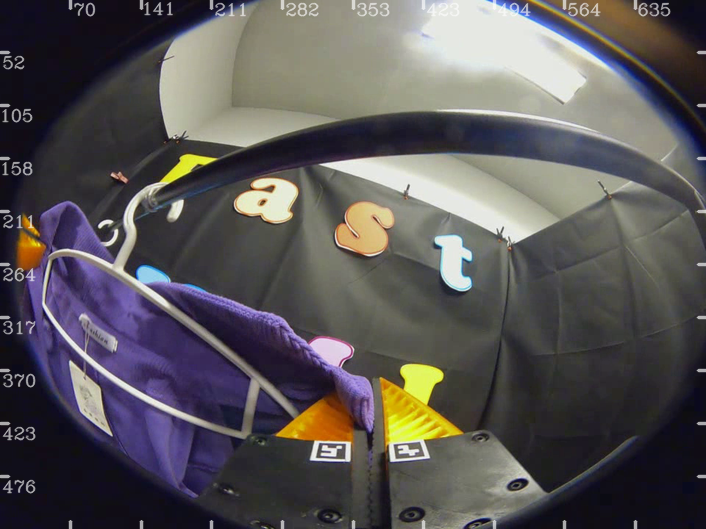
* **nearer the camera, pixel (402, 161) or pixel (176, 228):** pixel (176, 228)
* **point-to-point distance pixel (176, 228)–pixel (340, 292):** 0.623 m
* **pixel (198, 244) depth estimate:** 0.643 m
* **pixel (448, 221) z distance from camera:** 0.995 m
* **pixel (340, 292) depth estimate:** 0.711 m
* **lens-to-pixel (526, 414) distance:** 0.500 m
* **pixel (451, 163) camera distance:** 1.680 m
